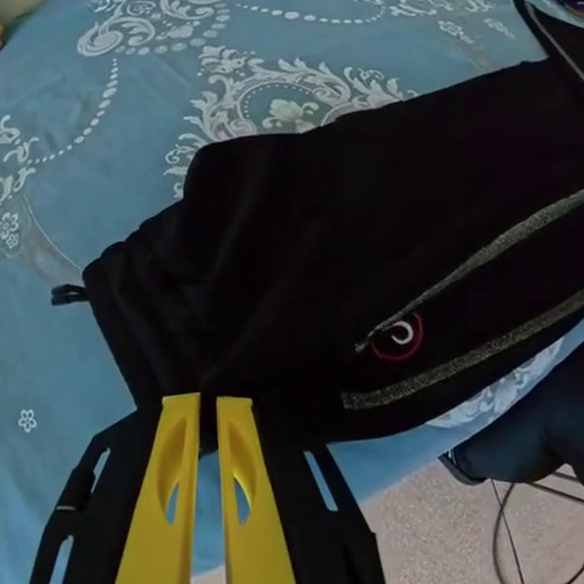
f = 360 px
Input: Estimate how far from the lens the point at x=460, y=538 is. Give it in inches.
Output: Roughly 26.5 in.
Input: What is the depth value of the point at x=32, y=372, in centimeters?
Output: Roughly 27.0 cm.
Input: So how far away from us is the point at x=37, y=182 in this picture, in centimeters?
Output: Roughly 34.4 cm.
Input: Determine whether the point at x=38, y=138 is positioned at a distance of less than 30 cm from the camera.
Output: No.
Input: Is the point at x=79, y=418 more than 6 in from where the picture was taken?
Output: Yes.
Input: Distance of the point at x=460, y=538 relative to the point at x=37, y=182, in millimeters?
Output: Roughly 1028 mm.
